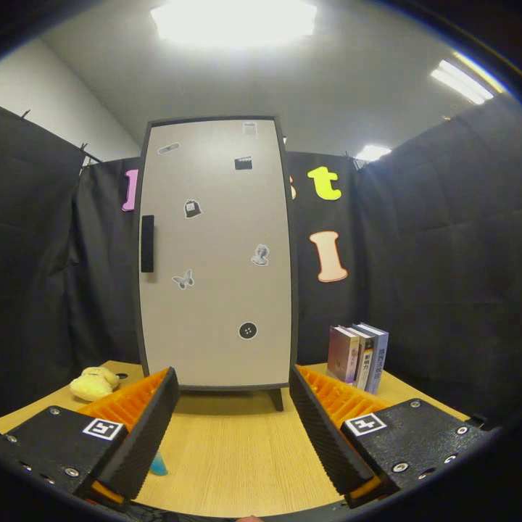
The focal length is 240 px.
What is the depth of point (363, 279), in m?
1.149
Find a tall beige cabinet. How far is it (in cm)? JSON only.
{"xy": [215, 254], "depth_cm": 50.9}
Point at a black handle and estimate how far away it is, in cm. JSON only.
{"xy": [147, 243], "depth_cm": 49.4}
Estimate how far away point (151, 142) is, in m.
0.515
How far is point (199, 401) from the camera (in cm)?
57.1
